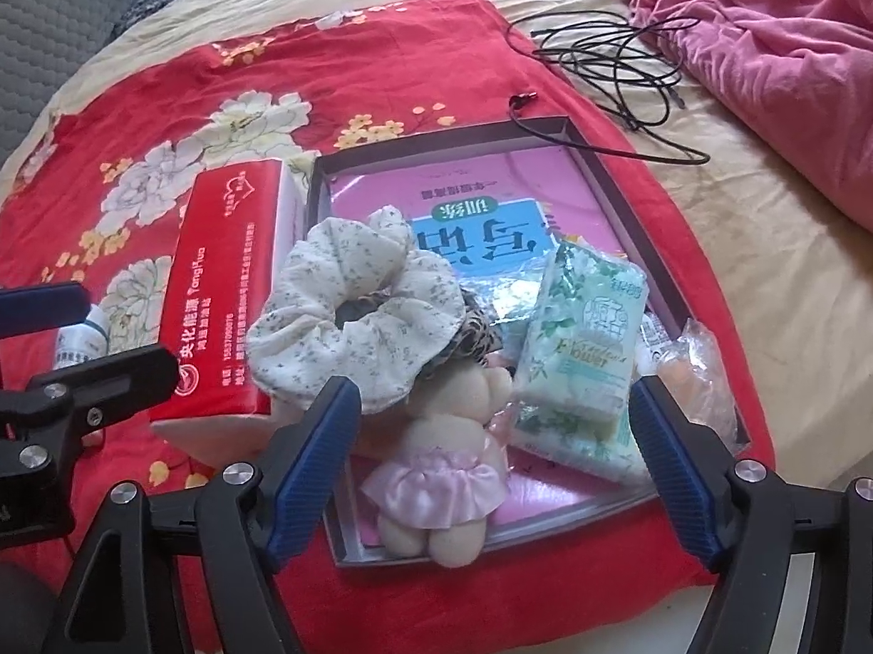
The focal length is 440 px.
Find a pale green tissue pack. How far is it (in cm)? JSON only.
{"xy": [576, 362], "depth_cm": 19.2}
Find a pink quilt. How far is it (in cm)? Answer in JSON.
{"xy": [846, 40], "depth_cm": 29.2}
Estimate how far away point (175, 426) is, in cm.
15.4
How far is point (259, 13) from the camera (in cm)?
69.3
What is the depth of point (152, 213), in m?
0.342
